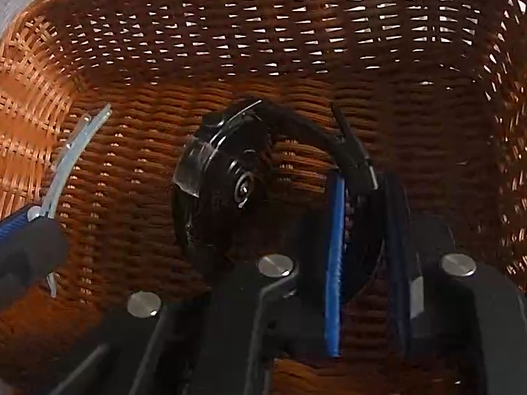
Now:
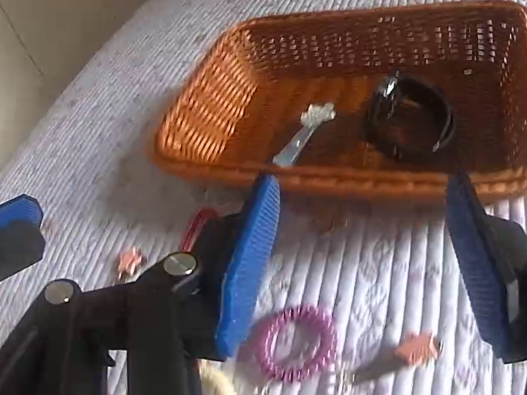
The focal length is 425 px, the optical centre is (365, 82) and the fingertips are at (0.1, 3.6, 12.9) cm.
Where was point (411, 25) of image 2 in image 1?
out of view
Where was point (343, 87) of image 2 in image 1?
[187, 112]
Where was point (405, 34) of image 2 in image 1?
out of view
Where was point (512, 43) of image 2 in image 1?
[516, 14]
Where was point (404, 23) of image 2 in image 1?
out of view
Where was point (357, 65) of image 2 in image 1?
[208, 65]
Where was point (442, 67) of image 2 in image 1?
[371, 59]
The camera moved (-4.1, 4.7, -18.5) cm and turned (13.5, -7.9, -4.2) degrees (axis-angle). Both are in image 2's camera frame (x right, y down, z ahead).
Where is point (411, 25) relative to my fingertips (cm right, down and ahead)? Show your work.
In image 1: out of view, so can't triangulate
Depth by eye ≈ 36.1 cm
Right of the camera = (x - centre x) · depth / focal length = (411 - 365) · 36.1 / 425 = 3.9 cm
Down from the camera = (y - centre y) · depth / focal length = (25 - 82) · 36.1 / 425 = -4.8 cm
Offset = (right, down, depth) - fingertips = (3.9, -4.8, 36.1) - (0.1, 3.6, 12.9) = (3.8, -8.4, 23.2) cm
Between the fingers? no
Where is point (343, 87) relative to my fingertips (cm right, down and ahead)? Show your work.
In image 1: (187, 112)
Lens distortion: noticeable, but triangulation still works here
Corrected for the turn = (187, 112) rotated by (-13.5, 7.9, 4.2) degrees = (242, 201)
Parallax in y = 201 - 87 = 114 px
Pixels from centre = 201 - 82 = 119 px
Depth = (focal length · move down - pixels from centre · move ahead) / parallax = (425 · 4.7 - 119 · (-18.5)) / 114 = (1997.5 - (-2201.5)) / 114 = 4199 / 114 = 36.8 cm
Right of the camera = (x - centre x) · depth / focal length = (343 - 365) · 36.8 / 425 = -1.9 cm
Down from the camera = (y - centre y) · depth / focal length = (87 - 82) · 36.8 / 425 = 0.4 cm
Offset = (right, down, depth) - fingertips = (-1.9, 0.4, 36.8) - (0.1, 3.6, 12.9) = (-2.0, -3.2, 23.9) cm
Between the fingers? no
